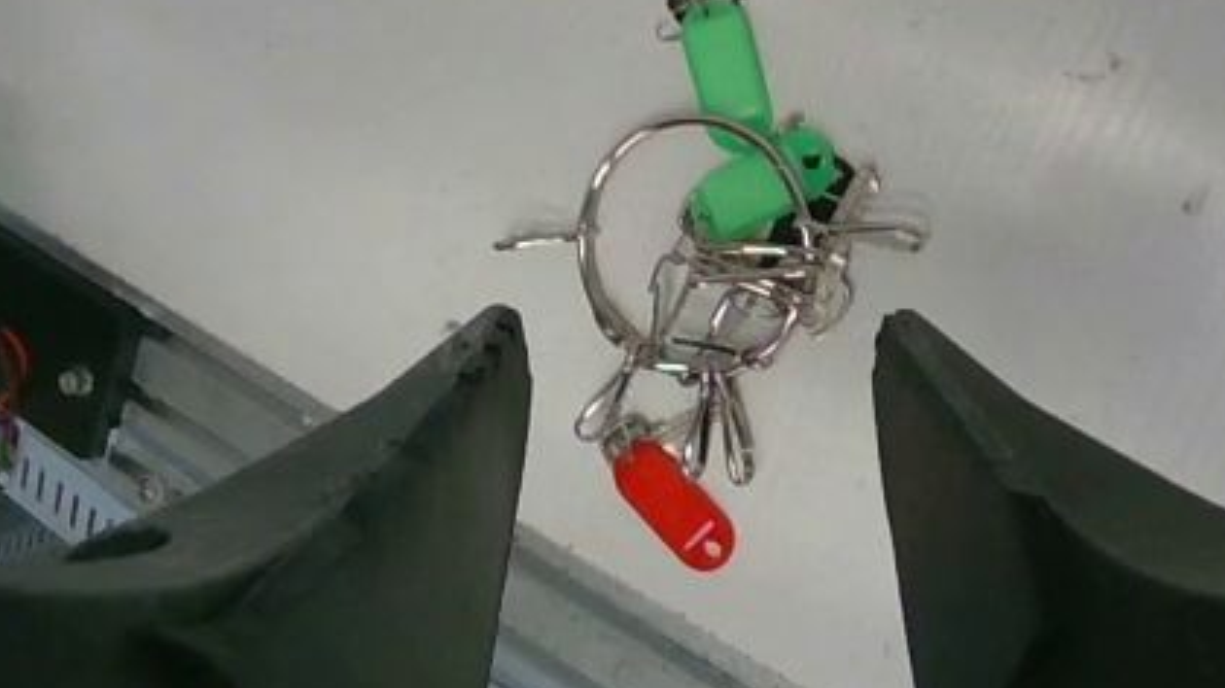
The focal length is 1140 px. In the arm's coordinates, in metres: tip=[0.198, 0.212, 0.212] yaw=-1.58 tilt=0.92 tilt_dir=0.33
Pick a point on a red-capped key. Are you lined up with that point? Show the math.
Red-capped key: pixel (681, 511)
Where the gripper would land, going straight down: (977, 244)
Gap right in the picture ~ -0.093 m
Gap up in the picture ~ -0.089 m
Picture right, in the arm's axes = (cos(yaw), sin(yaw)) = (cos(-1.58), sin(-1.58)) = (-0.009, -1.000)
Picture up, in the arm's axes = (-sin(yaw), cos(yaw)) = (1.000, -0.009)
Move = gap right * picture right + gap up * picture up = -0.093 * (-0.009, -1.000) + (-0.089) * (1.000, -0.009) = (-0.088, 0.094) m
Target = tip + move = (0.198, 0.212) + (-0.088, 0.094) = (0.110, 0.306) m
Distance to move = sqrt((-0.088)**2 + 0.094**2) = 0.129 m
Lined up (within 0.02 m)? 0.129 >= 0.02, so no
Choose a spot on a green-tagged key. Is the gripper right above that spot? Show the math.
Green-tagged key: pixel (745, 193)
Where the gripper would land, going straight down: (977, 244)
Gap right in the picture ~ -0.070 m
Gap up in the picture ~ 0.013 m
Picture right, in the arm's axes = (cos(yaw), sin(yaw)) = (cos(-1.58), sin(-1.58)) = (-0.009, -1.000)
Picture up, in the arm's axes = (-sin(yaw), cos(yaw)) = (1.000, -0.009)
Move = gap right * picture right + gap up * picture up = -0.070 * (-0.009, -1.000) + 0.013 * (1.000, -0.009) = (0.014, 0.070) m
Target = tip + move = (0.198, 0.212) + (0.014, 0.070) = (0.212, 0.282) m
Distance to move = sqrt(0.014**2 + 0.070**2) = 0.071 m
Lined up (within 0.02 m)? 0.071 >= 0.02, so no
